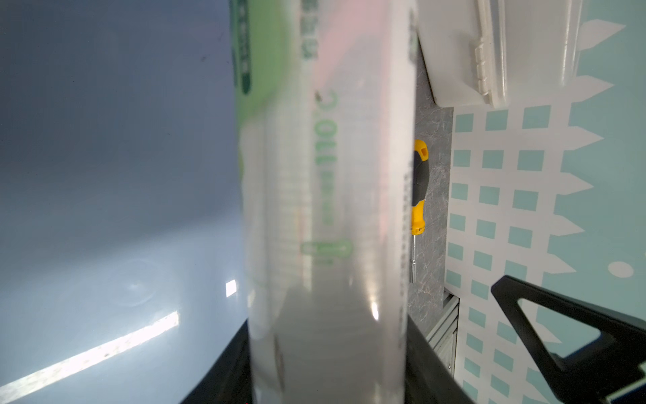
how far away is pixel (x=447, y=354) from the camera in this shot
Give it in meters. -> about 0.470 meters
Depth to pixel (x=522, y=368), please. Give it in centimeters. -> about 41.2 centimeters
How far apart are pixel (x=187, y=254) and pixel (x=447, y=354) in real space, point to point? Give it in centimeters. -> about 55.0 centimeters
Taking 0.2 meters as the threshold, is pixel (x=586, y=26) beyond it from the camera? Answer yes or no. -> yes
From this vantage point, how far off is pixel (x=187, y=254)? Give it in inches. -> about 5.3 inches
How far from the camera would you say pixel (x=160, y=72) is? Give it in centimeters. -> about 11.6 centimeters
